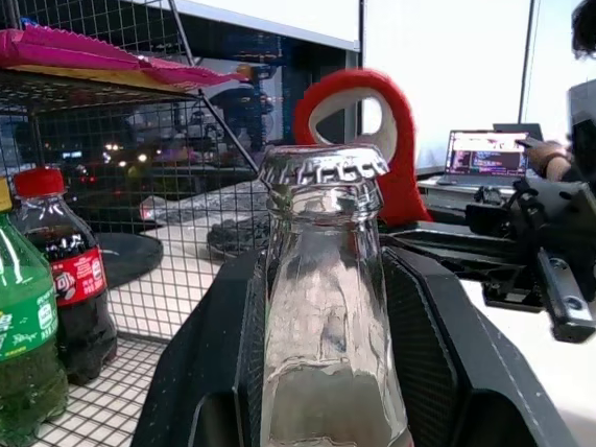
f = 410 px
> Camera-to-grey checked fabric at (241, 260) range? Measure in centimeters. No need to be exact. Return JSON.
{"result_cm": null}
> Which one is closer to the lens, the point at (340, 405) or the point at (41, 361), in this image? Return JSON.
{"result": "point at (340, 405)"}
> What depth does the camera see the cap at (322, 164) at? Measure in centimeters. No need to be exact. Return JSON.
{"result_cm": 9}
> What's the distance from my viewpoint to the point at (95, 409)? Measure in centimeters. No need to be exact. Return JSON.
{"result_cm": 27}
